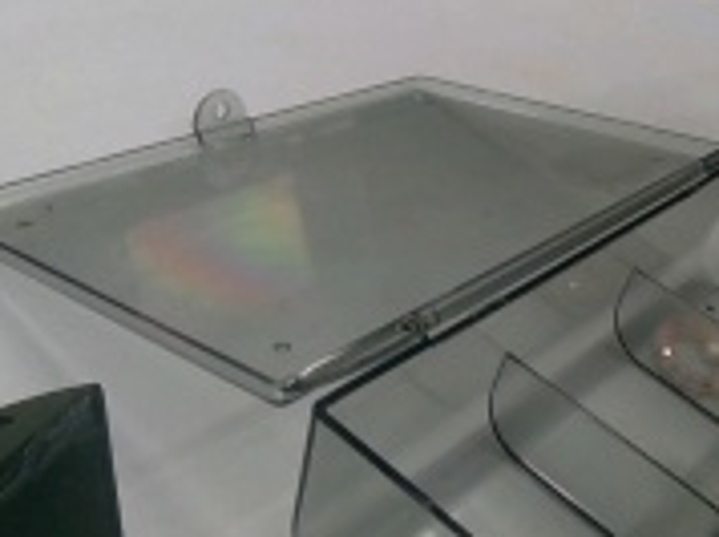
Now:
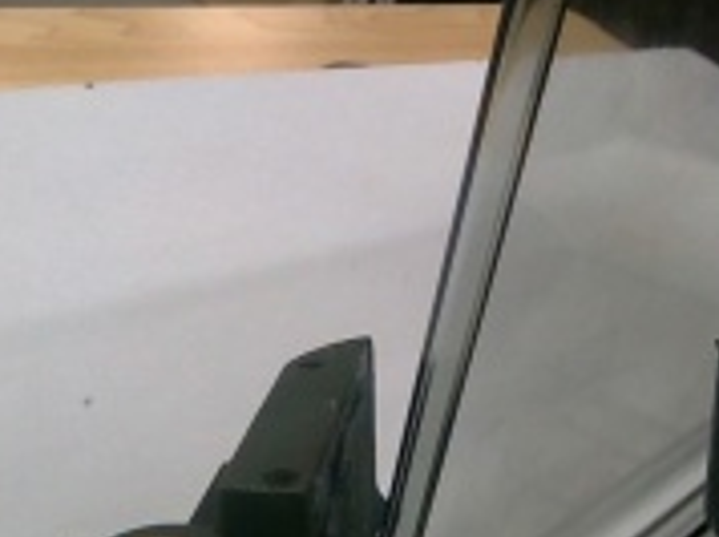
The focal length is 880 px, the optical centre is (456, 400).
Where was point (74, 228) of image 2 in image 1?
[18, 80]
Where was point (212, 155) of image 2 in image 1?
[142, 19]
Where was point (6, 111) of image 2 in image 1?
out of view
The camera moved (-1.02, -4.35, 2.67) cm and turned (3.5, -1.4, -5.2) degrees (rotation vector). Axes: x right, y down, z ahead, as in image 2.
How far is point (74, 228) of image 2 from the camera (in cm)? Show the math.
Same point in image 1: (18, 80)
Lens distortion: small
Corrected for the turn = (18, 80) rotated by (-3.5, 1.4, 5.2) degrees = (81, 107)
Disparity in y = 107 - 228 = -121 px
Pixels from centre = 107 - 400 = -293 px
Depth = (focal length * move down - pixels from centre * move ahead) / disparity = (880 * (-4.35) - (-293) * 2.67) / (-121) = (-3828 - (-782.31)) / (-121) = -3045.69 / (-121) = 25.2 cm
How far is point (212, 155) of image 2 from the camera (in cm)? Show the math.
Same point in image 1: (142, 19)
Lens distortion: small
Corrected for the turn = (142, 19) rotated by (-3.5, 1.4, 5.2) degrees = (206, 59)
Disparity in y = 59 - 155 = -96 px
Pixels from centre = 59 - 400 = -341 px
Depth = (focal length * move down - pixels from centre * move ahead) / disparity = (880 * (-4.35) - (-341) * 2.67) / (-96) = (-3828 - (-910.47)) / (-96) = -2917.53 / (-96) = 30.4 cm
